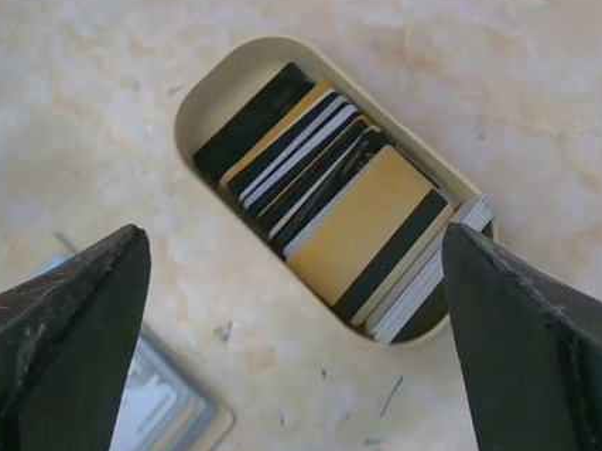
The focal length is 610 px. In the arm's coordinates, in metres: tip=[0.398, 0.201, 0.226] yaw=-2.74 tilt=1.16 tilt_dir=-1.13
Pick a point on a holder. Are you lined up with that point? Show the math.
Holder: pixel (201, 99)
Where the gripper would land if lowered vertically: (330, 290)
Offset right in the picture ~ -0.076 m
Offset up in the picture ~ 0.110 m
Picture right, in the arm's axes = (cos(yaw), sin(yaw)) = (cos(-2.74), sin(-2.74)) = (-0.920, -0.391)
Picture up, in the arm's axes = (-sin(yaw), cos(yaw)) = (0.391, -0.920)
Move = offset right * picture right + offset up * picture up = -0.076 * (-0.920, -0.391) + 0.110 * (0.391, -0.920) = (0.113, -0.071) m
Target = tip + move = (0.398, 0.201) + (0.113, -0.071) = (0.511, 0.130) m
Length of the move = sqrt(0.113**2 + (-0.071)**2) = 0.133 m
Lined up (within 0.02 m)? 0.133 >= 0.02, so no
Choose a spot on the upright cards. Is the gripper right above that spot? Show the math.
Upright cards: pixel (335, 198)
Where the gripper would land if lowered vertically: (330, 290)
Offset right in the picture ~ 0.003 m
Offset up in the picture ~ 0.050 m
Picture right, in the arm's axes = (cos(yaw), sin(yaw)) = (cos(-2.74), sin(-2.74)) = (-0.920, -0.391)
Picture up, in the arm's axes = (-sin(yaw), cos(yaw)) = (0.391, -0.920)
Move = offset right * picture right + offset up * picture up = 0.003 * (-0.920, -0.391) + 0.050 * (0.391, -0.920) = (0.017, -0.047) m
Target = tip + move = (0.398, 0.201) + (0.017, -0.047) = (0.415, 0.154) m
Length of the move = sqrt(0.017**2 + (-0.047)**2) = 0.050 m
Lined up (within 0.02 m)? 0.050 >= 0.02, so no
